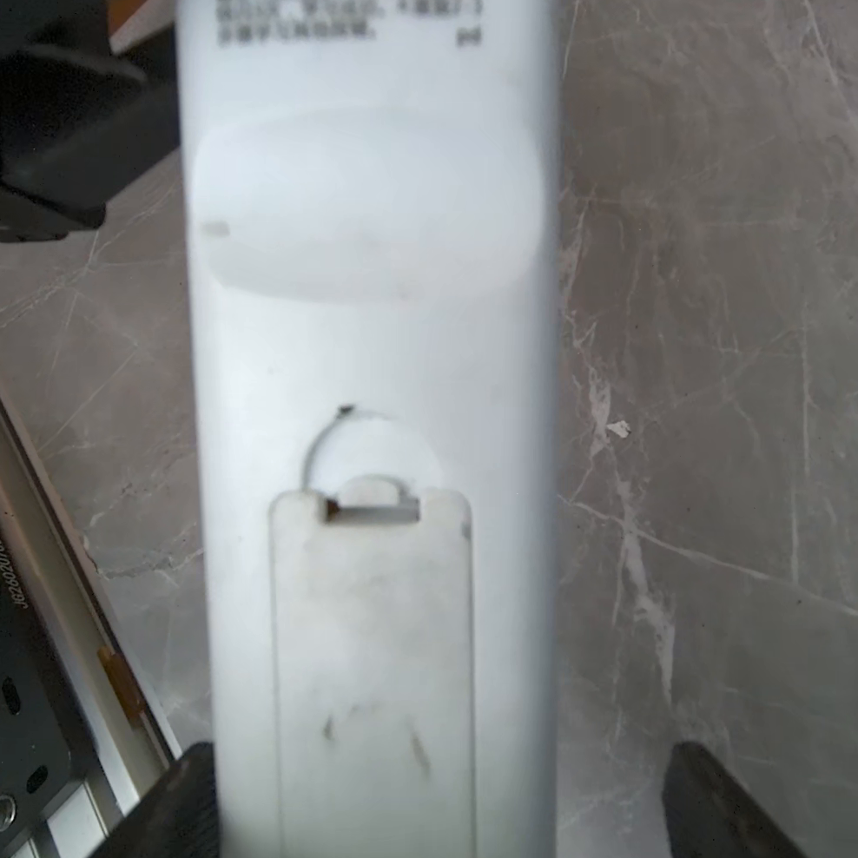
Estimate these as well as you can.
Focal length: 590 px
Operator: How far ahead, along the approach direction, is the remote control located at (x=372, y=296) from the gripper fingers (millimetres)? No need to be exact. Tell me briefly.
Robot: About 9mm.
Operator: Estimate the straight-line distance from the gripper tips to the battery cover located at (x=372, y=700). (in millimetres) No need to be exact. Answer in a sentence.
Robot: It measures 30mm.
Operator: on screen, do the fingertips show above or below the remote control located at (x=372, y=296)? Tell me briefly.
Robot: The fingertips appear below the remote control located at (x=372, y=296) in the 2D image.
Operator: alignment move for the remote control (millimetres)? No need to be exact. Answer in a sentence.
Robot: Go 9mm left and 70mm up.
